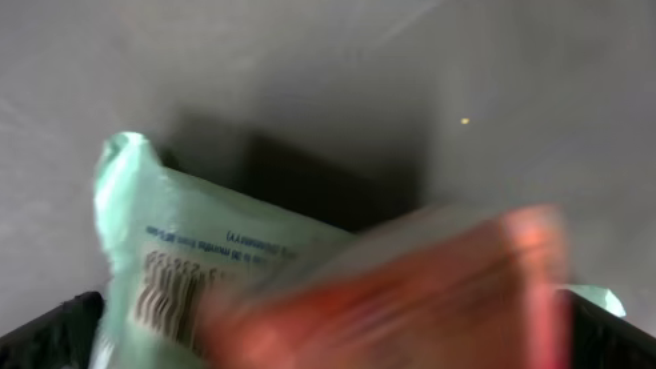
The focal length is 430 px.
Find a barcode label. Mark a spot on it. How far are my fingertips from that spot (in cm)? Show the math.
Where the fingertips would meet: at (324, 315), depth: about 9.5 cm
Barcode label: at (178, 279), depth: about 8.5 cm
Ahead = object depth - fingertip depth = 8.5 - 9.5 = -1.0 cm
Right of the fingertips: about -2.9 cm
Down from the fingertips: about -1.1 cm
Distance = sqrt(ahead^2 + right^2 + down^2) = sqrt((-1.0)^2 + (-2.9)^2 + (-1.1)^2) = 3.3 cm
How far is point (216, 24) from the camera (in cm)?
9.6
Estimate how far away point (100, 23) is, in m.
0.092
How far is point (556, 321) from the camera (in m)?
0.087
